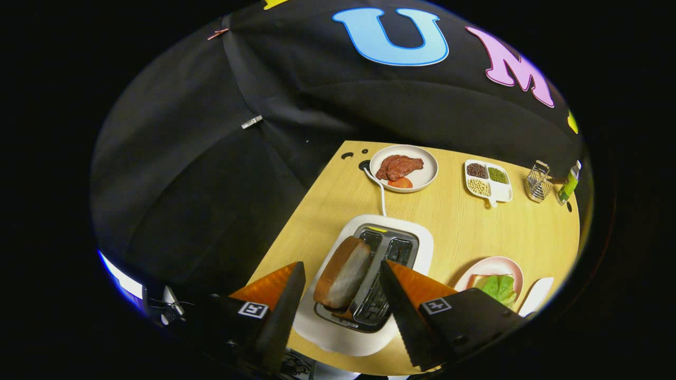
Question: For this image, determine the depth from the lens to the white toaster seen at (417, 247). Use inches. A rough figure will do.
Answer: 7

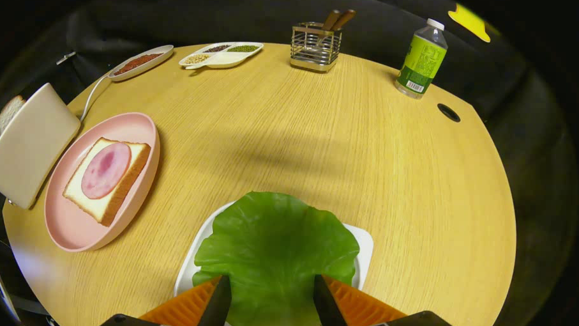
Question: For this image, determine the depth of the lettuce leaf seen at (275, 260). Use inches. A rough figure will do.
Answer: 5

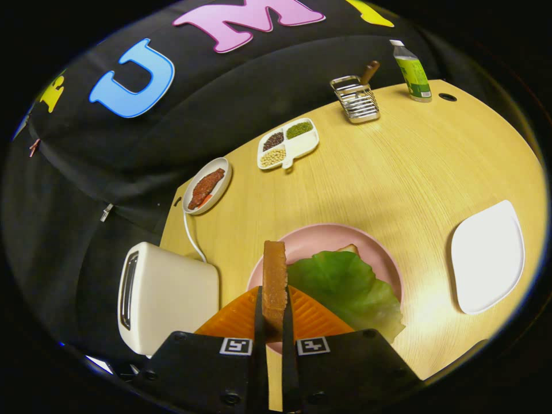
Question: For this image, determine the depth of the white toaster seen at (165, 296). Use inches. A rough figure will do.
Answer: 8

